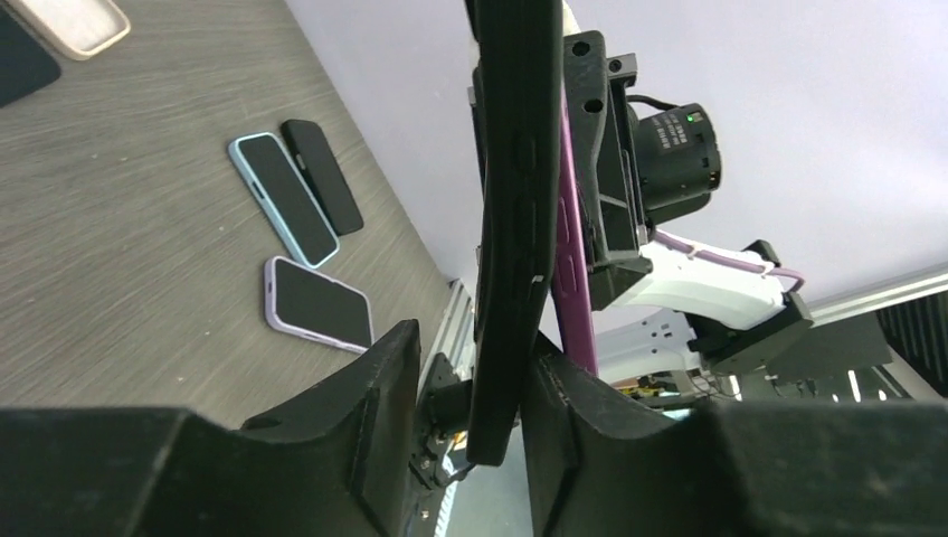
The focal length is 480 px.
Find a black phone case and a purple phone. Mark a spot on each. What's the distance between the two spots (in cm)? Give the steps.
Black phone case: pixel (304, 137), depth ≈ 58.9 cm
Purple phone: pixel (570, 280), depth ≈ 10.9 cm
Offset in the image plane ≈ 28.3 cm
Depth offset = 58.9 - 10.9 = 48.0 cm
Distance = sqrt(offset in the image plane^2 + depth offset^2) = sqrt(28.3^2 + 48.0^2) = 55.7 cm
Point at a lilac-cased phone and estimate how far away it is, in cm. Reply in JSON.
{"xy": [274, 321], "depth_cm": 44.5}
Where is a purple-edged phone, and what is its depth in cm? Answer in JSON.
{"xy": [318, 310], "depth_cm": 50.2}
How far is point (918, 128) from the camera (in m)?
0.68
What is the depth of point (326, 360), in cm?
50.2
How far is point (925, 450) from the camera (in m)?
0.03
